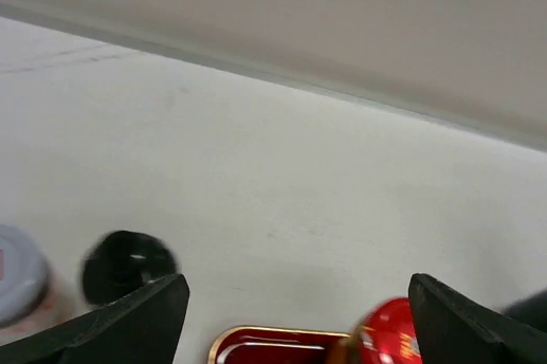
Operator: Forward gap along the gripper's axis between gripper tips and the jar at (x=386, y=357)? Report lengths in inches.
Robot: Around 0.6 inches to go.
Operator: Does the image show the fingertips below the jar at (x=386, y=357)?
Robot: No.
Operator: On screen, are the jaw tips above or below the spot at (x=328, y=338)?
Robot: In the camera image, the jaw tips are above the spot at (x=328, y=338).
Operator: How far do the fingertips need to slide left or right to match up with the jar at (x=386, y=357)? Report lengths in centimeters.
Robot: Probably 4.9 centimeters right.
